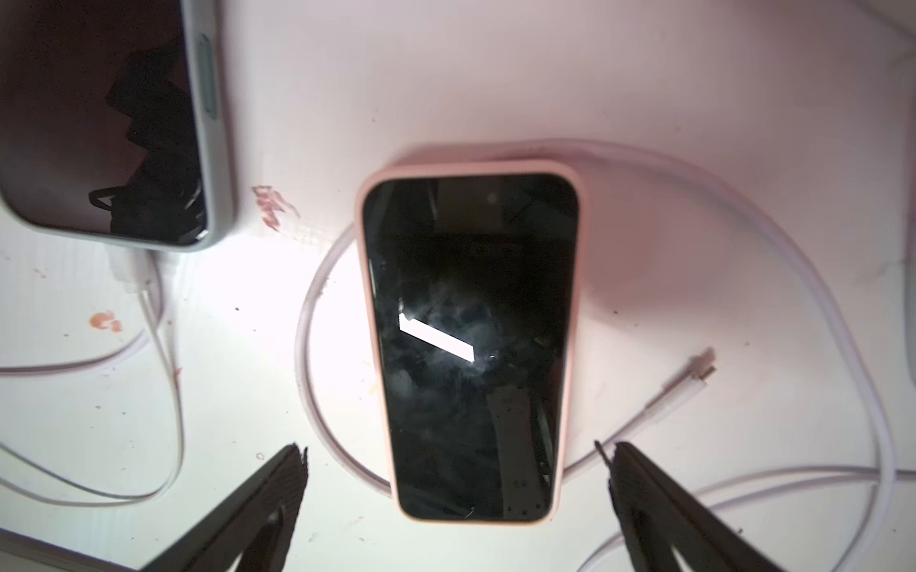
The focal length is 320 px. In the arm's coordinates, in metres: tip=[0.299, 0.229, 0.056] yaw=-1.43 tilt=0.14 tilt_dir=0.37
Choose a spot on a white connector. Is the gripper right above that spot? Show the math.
White connector: pixel (130, 270)
Spot straight below the gripper: (456, 388)
Offset right in the image ≈ -0.119 m
Offset up in the image ≈ 0.043 m
Image right, in the arm's axes = (cos(yaw), sin(yaw)) = (cos(-1.43), sin(-1.43)) = (0.140, -0.990)
Image up, in the arm's axes = (-sin(yaw), cos(yaw)) = (0.990, 0.140)
Move = offset right * image right + offset up * image up = -0.119 * (0.140, -0.990) + 0.043 * (0.990, 0.140) = (0.026, 0.124) m
Target = tip + move = (0.299, 0.229) + (0.026, 0.124) = (0.325, 0.353) m
Distance to move = sqrt(0.026^2 + 0.124^2) = 0.127 m
Lined up (within 0.02 m)? 0.127 >= 0.02, so no
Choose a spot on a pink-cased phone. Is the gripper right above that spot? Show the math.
Pink-cased phone: pixel (471, 346)
Spot straight below the gripper: (456, 388)
Offset right in the image ≈ 0.005 m
Offset up in the image ≈ 0.018 m
Image right, in the arm's axes = (cos(yaw), sin(yaw)) = (cos(-1.43), sin(-1.43)) = (0.140, -0.990)
Image up, in the arm's axes = (-sin(yaw), cos(yaw)) = (0.990, 0.140)
Move = offset right * image right + offset up * image up = 0.005 * (0.140, -0.990) + 0.018 * (0.990, 0.140) = (0.019, -0.002) m
Target = tip + move = (0.299, 0.229) + (0.019, -0.002) = (0.318, 0.227) m
Distance to move = sqrt(0.019^2 + (-0.002)^2) = 0.019 m
Lined up (within 0.02 m)? 0.019 < 0.02, so yes
